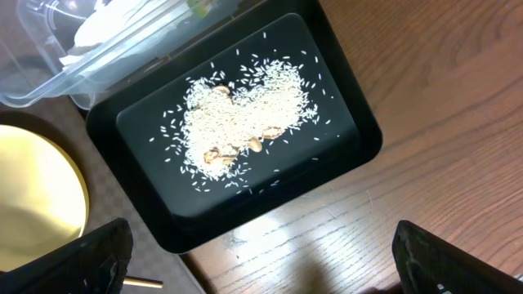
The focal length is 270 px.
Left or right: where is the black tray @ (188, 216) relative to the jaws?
Left.
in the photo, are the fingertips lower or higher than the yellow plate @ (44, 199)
Lower.
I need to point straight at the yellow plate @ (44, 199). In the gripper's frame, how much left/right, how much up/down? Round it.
27 cm to the left / 13 cm down.
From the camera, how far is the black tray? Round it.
About 33 cm.
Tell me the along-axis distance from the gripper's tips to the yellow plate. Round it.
About 20 cm.
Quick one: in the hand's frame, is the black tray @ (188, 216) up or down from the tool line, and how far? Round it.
15 cm down.
